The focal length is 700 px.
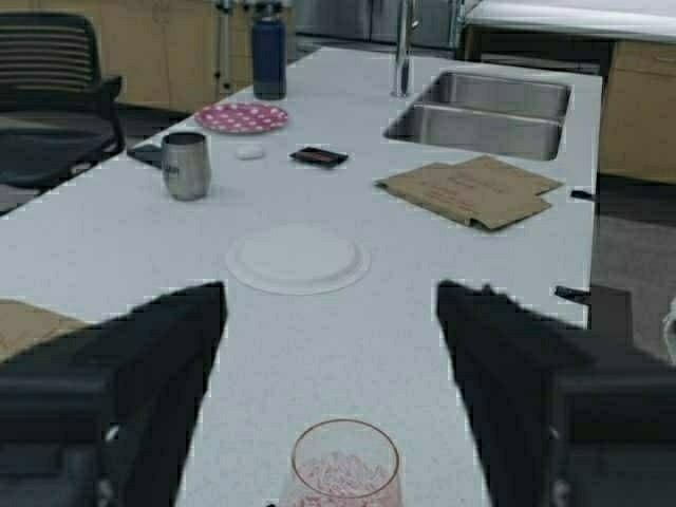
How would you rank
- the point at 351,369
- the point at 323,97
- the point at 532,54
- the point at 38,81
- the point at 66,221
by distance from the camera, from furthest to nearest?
1. the point at 532,54
2. the point at 38,81
3. the point at 323,97
4. the point at 66,221
5. the point at 351,369

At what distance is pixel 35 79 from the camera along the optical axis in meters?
2.153

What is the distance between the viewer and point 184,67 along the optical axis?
144.70 inches

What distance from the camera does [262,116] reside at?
1523 millimetres

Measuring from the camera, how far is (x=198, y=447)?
67.1cm

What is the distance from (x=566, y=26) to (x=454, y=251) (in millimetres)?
2330

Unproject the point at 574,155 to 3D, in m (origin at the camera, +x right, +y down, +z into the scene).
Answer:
(0.466, -0.238, 1.392)

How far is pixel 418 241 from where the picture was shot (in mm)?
1054

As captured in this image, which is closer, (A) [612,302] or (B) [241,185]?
(B) [241,185]

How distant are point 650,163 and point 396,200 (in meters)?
2.328

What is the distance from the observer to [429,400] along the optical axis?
742 millimetres

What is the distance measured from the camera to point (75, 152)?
6.516ft

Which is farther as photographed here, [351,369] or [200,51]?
[200,51]

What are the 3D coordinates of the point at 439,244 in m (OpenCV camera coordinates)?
(0.150, -0.046, 1.045)

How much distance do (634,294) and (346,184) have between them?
162.5 centimetres

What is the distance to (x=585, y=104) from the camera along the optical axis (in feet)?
5.590

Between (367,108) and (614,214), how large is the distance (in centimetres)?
180.6

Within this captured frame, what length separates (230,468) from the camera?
0.654 meters

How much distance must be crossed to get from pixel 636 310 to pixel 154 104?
2.708 meters

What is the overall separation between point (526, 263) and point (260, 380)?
1.463 feet

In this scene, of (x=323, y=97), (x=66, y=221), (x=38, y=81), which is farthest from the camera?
(x=38, y=81)

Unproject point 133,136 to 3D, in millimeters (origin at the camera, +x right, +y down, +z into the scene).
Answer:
(-1093, -740, 3729)
